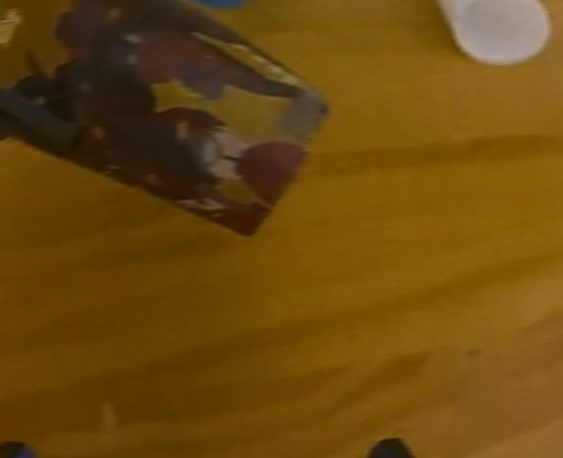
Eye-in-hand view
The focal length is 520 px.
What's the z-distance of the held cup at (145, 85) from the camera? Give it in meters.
0.131
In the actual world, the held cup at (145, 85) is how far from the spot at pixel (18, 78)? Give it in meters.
0.036
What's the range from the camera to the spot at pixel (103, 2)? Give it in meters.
0.127
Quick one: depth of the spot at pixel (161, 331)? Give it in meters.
0.206
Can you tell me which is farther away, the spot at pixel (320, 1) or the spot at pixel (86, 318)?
spot at pixel (320, 1)
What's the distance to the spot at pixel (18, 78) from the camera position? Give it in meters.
0.126
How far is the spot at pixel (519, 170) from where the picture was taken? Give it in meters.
0.259
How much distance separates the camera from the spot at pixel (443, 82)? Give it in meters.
0.291
